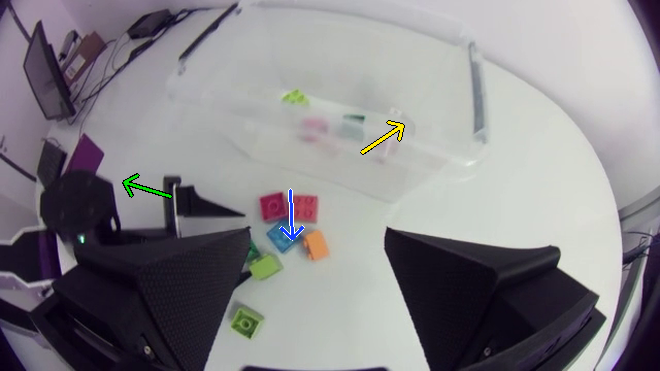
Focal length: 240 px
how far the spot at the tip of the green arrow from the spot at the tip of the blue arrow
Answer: 37.4 cm.
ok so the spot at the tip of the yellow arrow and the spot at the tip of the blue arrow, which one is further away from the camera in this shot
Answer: The spot at the tip of the yellow arrow.
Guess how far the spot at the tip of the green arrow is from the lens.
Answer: 35.0 cm.
